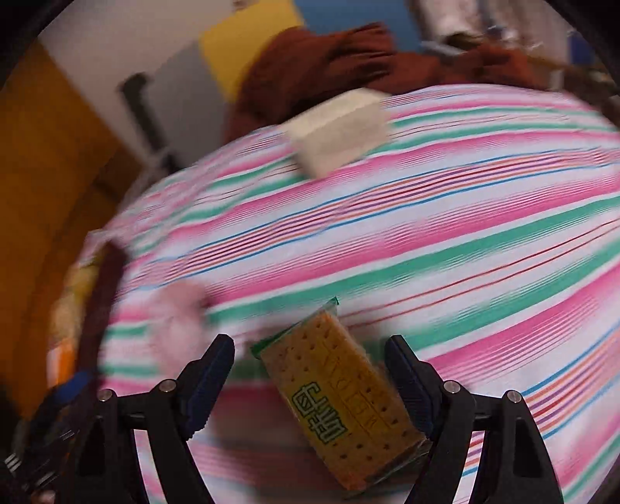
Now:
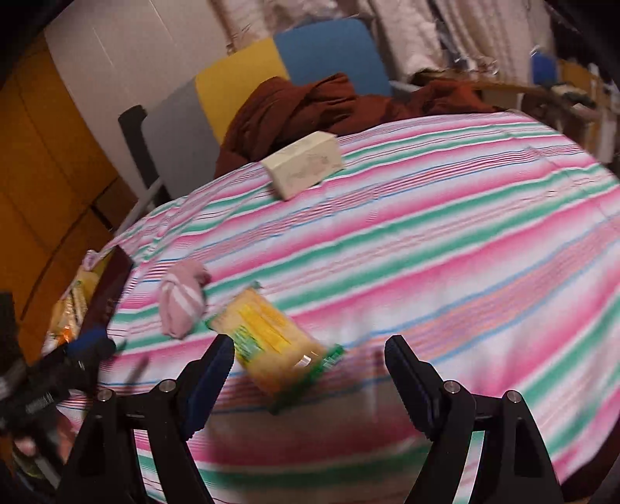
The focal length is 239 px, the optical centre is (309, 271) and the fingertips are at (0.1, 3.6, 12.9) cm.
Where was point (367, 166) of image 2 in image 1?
[425, 141]
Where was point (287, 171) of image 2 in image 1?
[318, 139]
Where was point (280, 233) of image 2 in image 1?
[310, 235]
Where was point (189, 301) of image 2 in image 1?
[184, 333]
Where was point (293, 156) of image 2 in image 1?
[326, 121]
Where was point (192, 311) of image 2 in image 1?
[187, 344]
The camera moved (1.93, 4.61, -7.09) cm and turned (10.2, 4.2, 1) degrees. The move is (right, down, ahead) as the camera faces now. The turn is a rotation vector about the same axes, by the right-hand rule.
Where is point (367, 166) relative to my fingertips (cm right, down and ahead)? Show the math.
In image 1: (425, 141)
Lens distortion: too large to triangulate
Depth ~ 29.1 cm
Right of the camera ~ 7.9 cm
Down from the camera ~ -14.1 cm
From the fingertips = (right, down, depth) - fingertips = (7.9, -14.1, 29.1) - (0.1, 3.6, 12.9) = (7.8, -17.7, 16.2) cm
Between the fingers? no
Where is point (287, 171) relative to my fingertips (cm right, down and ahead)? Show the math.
In image 1: (318, 139)
Lens distortion: too large to triangulate
Depth ~ 27.2 cm
Right of the camera ~ -2.6 cm
Down from the camera ~ -12.3 cm
From the fingertips = (right, down, depth) - fingertips = (-2.6, -12.3, 27.2) - (0.1, 3.6, 12.9) = (-2.7, -15.9, 14.3) cm
Between the fingers? no
